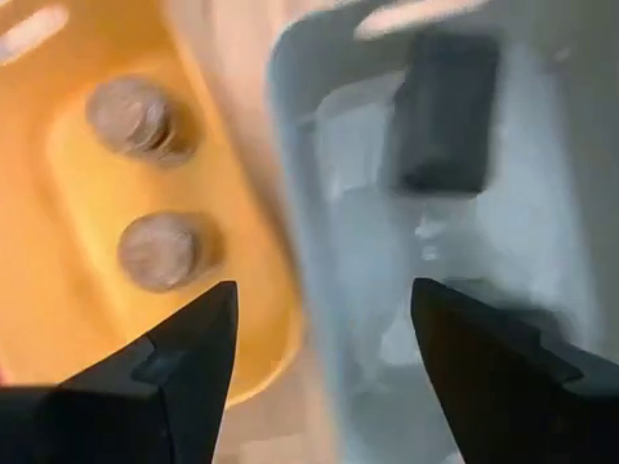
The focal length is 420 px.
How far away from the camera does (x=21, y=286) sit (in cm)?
20.9

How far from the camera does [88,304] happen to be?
246mm

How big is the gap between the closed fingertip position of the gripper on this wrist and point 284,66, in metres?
0.111

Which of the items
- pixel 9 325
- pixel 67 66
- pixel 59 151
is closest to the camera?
pixel 9 325

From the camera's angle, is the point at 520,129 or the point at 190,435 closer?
the point at 190,435

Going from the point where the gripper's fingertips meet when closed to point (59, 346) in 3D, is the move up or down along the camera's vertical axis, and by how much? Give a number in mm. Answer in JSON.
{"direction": "down", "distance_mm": 43}

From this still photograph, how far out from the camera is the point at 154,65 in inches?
9.61

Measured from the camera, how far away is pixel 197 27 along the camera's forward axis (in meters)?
0.252

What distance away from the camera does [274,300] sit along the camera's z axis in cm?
23.9

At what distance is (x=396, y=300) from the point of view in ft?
0.778

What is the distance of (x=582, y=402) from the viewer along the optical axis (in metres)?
0.056

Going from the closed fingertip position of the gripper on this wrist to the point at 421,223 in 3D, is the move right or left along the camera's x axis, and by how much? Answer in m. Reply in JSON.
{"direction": "right", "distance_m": 0.058}

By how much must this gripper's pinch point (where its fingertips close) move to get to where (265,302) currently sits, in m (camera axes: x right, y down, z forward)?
(-0.029, 0.022, 0.131)

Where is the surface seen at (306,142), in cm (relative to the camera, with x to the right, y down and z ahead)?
(-0.2, -4.8, 22.6)

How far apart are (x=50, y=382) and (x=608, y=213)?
28.6cm

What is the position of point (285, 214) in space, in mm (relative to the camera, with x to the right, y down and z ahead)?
(-15, -10, 246)

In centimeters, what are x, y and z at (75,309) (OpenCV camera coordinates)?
(-13.8, 4.6, 23.6)

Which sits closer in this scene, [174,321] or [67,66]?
[174,321]

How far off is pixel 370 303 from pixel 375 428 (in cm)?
7.2

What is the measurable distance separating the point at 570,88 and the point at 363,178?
0.354 feet

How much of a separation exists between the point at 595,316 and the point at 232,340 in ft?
0.657

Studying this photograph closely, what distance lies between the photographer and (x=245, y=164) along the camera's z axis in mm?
248

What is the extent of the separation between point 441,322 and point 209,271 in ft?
0.582

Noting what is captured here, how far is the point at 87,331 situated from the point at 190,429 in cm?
20.2

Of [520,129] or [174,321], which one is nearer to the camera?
[174,321]

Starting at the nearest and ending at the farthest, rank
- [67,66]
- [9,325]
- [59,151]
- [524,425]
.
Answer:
1. [524,425]
2. [9,325]
3. [67,66]
4. [59,151]

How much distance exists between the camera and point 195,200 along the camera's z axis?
0.249m
